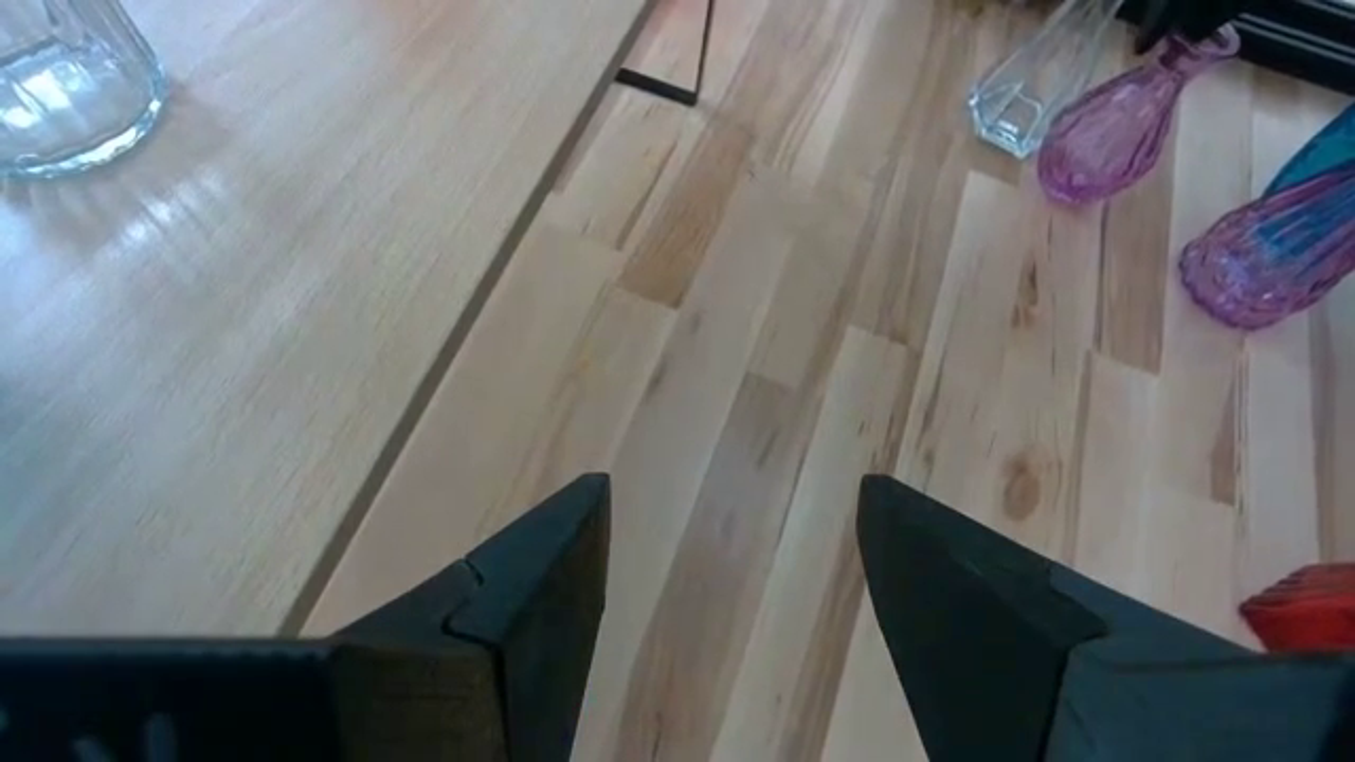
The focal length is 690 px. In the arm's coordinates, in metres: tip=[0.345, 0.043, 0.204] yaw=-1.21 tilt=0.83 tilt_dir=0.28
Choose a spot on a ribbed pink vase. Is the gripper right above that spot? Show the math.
Ribbed pink vase: pixel (1108, 134)
Spot straight below the gripper: (664, 657)
Offset right in the image ≈ 0.249 m
Offset up in the image ≈ 0.278 m
Image right, in the arm's axes = (cos(yaw), sin(yaw)) = (cos(-1.21), sin(-1.21)) = (0.353, -0.936)
Image up, in the arm's axes = (-sin(yaw), cos(yaw)) = (0.936, 0.353)
Move = offset right * image right + offset up * image up = 0.249 * (0.353, -0.936) + 0.278 * (0.936, 0.353) = (0.348, -0.135) m
Goal = tip + move = (0.345, 0.043) + (0.348, -0.135) = (0.693, -0.092) m
Length of the move = sqrt(0.348^2 + (-0.135)^2) = 0.373 m
Lined up (within 0.02 m)? 0.373 >= 0.02, so no
